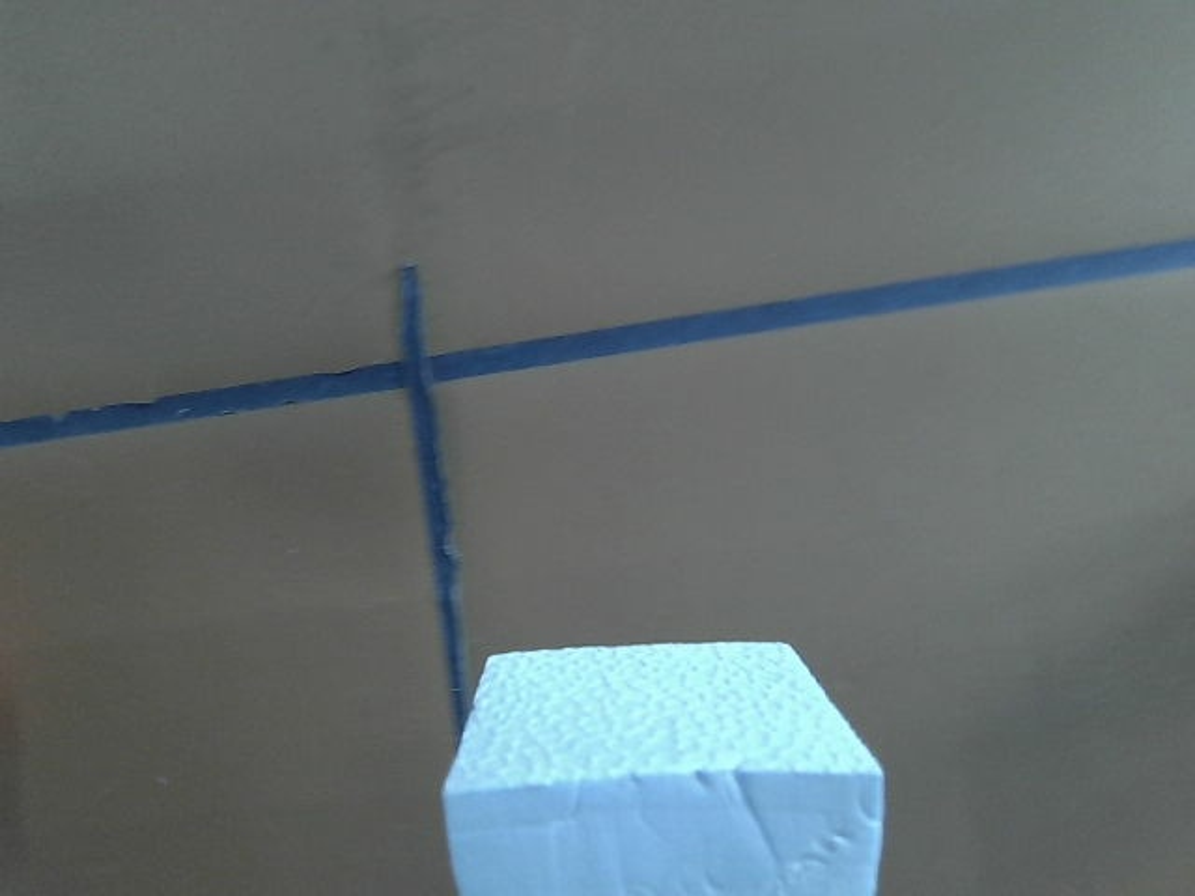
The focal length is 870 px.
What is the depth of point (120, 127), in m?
0.32
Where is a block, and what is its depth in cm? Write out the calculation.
Pixel: (645, 770)
Edge pixels: (452, 769), (880, 769)
Size in pixels = 880 − 452 = 428 px
Physical size ≈ 4.9 cm
Distance = focal length × physical size ÷ size in pixels = 870 × 4.9 ÷ 428 = 10.0 cm
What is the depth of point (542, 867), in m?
0.10
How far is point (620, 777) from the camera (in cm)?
9.8
